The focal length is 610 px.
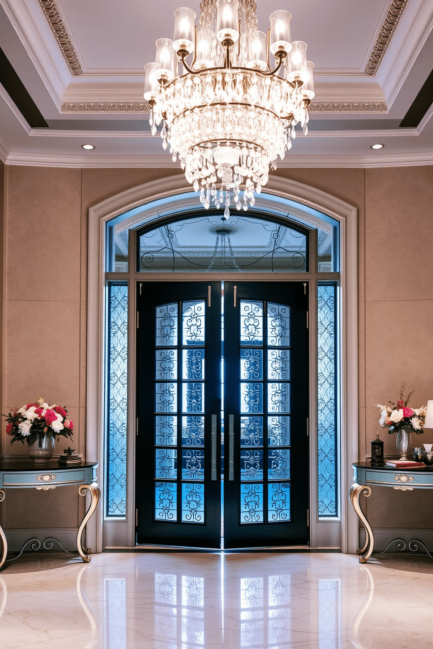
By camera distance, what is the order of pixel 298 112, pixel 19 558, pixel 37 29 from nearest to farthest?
pixel 298 112, pixel 37 29, pixel 19 558

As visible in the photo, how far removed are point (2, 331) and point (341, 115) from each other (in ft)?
11.6

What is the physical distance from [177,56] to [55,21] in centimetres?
143

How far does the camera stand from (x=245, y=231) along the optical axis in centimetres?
616

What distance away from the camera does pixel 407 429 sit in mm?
5247

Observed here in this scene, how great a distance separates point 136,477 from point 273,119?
3.70 metres

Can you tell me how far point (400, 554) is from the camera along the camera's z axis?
5.41 metres

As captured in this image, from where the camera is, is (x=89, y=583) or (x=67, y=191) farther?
(x=67, y=191)

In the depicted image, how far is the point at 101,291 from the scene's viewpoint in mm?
5747

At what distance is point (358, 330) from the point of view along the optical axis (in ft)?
18.6

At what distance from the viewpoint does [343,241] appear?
573 centimetres

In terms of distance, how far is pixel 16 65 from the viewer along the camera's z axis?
421 cm

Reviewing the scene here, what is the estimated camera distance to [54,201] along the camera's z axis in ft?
19.0

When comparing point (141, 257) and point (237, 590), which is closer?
point (237, 590)

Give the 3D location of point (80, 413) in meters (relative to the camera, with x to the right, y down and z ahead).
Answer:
(-1.25, 0.82, 5.66)

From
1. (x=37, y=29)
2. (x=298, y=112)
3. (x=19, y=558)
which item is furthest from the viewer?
(x=19, y=558)

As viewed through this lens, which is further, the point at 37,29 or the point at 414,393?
the point at 414,393

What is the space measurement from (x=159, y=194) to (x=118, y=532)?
3176mm

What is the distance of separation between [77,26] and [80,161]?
1685 mm

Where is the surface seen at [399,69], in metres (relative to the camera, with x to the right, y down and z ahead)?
(1.32, -1.84, 4.41)

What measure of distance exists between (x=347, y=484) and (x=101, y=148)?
3795mm

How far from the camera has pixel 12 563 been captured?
5183 millimetres

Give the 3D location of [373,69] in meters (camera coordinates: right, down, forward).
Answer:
(1.21, -1.97, 4.71)
